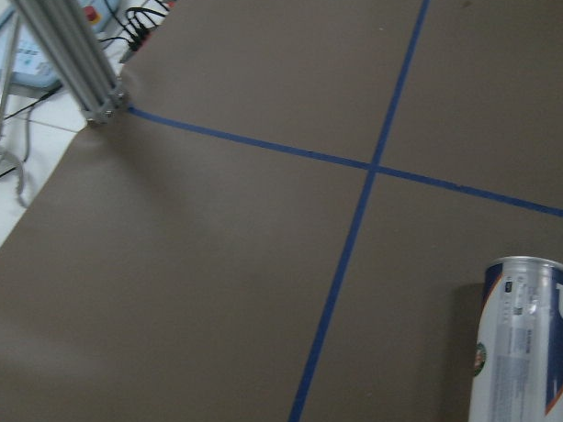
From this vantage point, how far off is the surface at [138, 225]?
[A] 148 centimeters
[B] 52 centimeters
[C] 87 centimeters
B
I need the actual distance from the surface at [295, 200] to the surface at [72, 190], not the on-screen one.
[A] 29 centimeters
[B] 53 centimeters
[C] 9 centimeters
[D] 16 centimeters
A
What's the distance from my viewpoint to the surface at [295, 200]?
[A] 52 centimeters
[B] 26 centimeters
A
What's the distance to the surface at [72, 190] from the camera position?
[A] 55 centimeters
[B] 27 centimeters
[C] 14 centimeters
A
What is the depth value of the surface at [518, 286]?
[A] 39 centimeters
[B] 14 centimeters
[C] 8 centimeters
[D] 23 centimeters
A
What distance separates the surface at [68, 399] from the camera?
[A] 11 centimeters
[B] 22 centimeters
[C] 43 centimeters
C
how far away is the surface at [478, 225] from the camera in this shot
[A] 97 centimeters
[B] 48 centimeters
B
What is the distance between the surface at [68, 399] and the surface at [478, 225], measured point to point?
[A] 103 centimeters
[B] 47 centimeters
B
